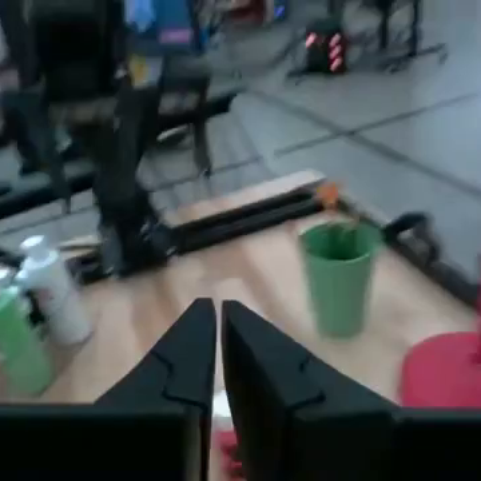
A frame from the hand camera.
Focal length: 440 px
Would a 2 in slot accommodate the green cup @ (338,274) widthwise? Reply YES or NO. NO
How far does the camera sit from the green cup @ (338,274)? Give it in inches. 18.4 in
